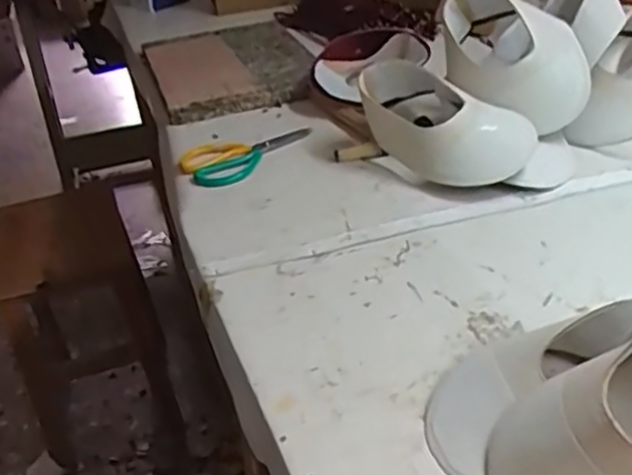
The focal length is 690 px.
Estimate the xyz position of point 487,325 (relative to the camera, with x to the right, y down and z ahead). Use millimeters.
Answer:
(158, 81, 644)

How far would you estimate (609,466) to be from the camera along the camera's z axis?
0.436 m

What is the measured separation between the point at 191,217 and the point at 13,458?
93.3 cm

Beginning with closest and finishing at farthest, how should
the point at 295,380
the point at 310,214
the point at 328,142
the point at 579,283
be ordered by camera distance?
the point at 295,380 < the point at 579,283 < the point at 310,214 < the point at 328,142

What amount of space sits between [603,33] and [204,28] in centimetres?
81.9

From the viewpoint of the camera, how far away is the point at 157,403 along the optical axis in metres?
1.623

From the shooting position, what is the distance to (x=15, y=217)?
126.0cm

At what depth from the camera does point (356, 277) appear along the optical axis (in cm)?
71.7

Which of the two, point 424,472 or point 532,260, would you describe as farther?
point 532,260

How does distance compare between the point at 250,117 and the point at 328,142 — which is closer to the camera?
the point at 328,142

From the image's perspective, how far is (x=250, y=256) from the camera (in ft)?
2.480

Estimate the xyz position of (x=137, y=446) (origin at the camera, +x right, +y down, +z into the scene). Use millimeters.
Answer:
(-374, 436, 1437)

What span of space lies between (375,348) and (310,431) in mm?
107

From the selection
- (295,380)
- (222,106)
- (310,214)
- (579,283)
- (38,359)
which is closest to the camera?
(295,380)

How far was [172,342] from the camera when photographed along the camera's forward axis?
1.598 m

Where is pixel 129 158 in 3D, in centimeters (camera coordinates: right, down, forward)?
(-62.9, -26.7, 231.3)

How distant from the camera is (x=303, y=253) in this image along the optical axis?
756mm

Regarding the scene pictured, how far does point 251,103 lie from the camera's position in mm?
1107

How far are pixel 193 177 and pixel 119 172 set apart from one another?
1.547m

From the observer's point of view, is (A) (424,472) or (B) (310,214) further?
(B) (310,214)

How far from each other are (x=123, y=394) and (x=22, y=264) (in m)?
0.536

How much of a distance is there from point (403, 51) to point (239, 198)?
1.533 ft

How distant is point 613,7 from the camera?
2.996 feet
